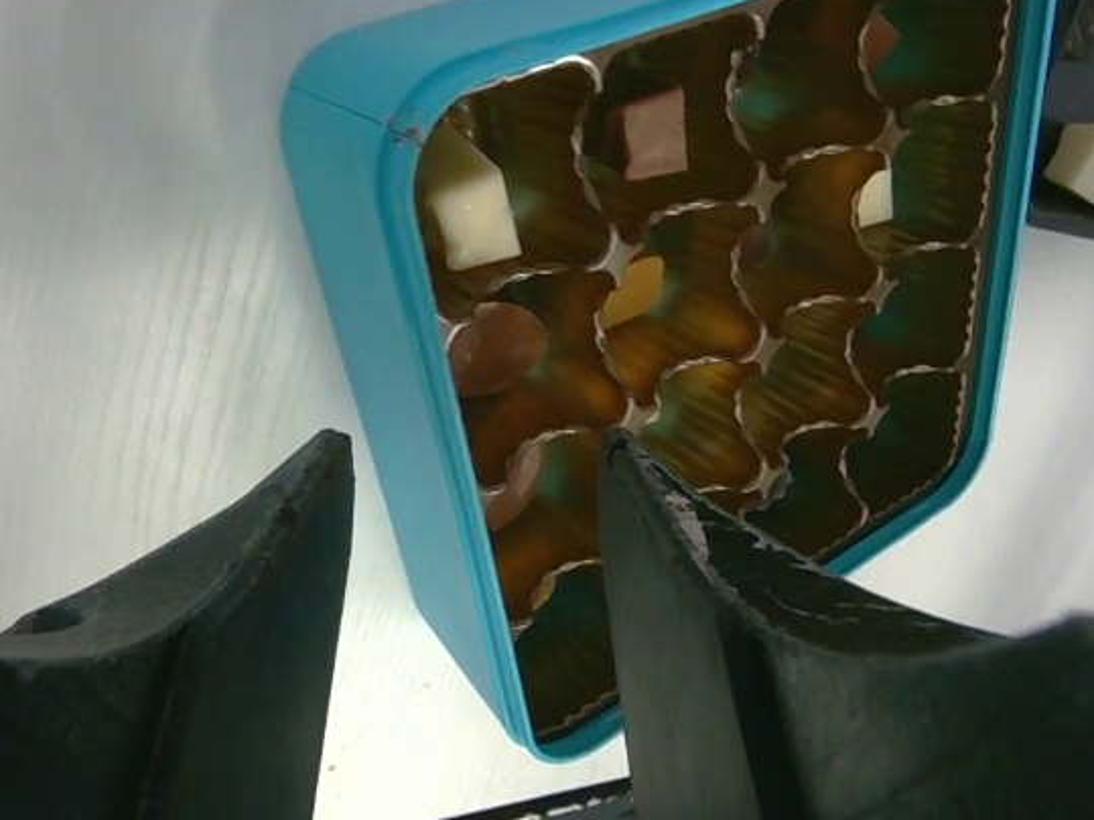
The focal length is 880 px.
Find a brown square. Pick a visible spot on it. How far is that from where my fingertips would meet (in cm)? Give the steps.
Where the fingertips would meet: pixel (473, 446), depth ≈ 14.9 cm
Brown square: pixel (654, 130), depth ≈ 19.3 cm
Forward = object depth - fingertip depth = 19.3 - 14.9 = 4.4 cm
Right of the fingertips ≈ 3.9 cm
Down from the fingertips ≈ -6.4 cm
Distance = sqrt(forward^2 + right^2 + down^2) = sqrt(4.4^2 + 3.9^2 + (-6.4)^2) = 8.7 cm
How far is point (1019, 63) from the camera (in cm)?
22.2
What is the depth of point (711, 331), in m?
0.23
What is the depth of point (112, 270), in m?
0.18
